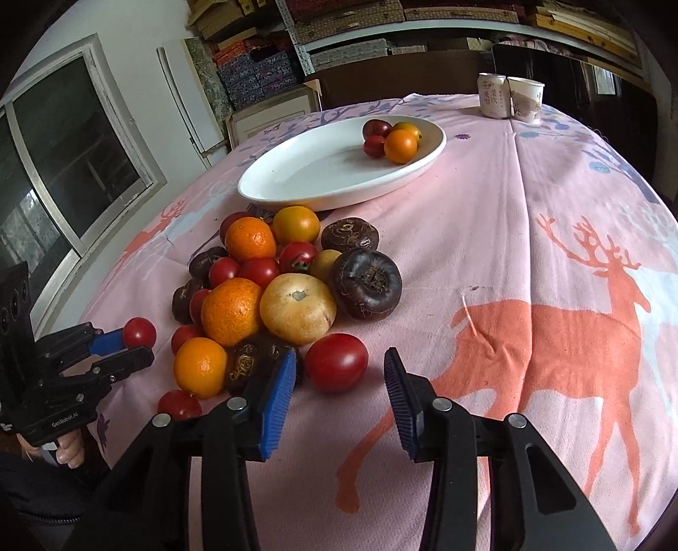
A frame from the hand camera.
### What is the distance between the camera and pixel (401, 84)?
(a) 211.0 cm (b) 139.1 cm (c) 91.6 cm
c

### I want to know how far pixel (495, 178) is from the camera.
(a) 21.5 cm (b) 46.6 cm
a

### Range to pixel (319, 185)?
(a) 53.4 cm (b) 27.9 cm
b

### Depth reading at pixel (475, 396)?
(a) 10.2 cm (b) 21.7 cm
a

### Assess if pixel (162, 171) is at a larger distance from the camera than pixel (283, 349).
(a) Yes (b) No
a

